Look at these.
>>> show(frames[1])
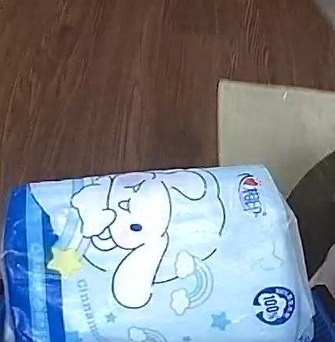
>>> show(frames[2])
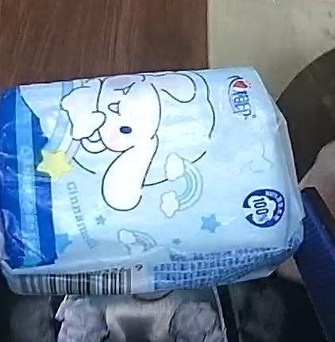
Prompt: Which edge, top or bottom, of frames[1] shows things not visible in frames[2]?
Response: Top.

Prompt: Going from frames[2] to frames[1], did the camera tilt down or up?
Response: Up.

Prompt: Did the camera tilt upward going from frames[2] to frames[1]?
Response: Yes.

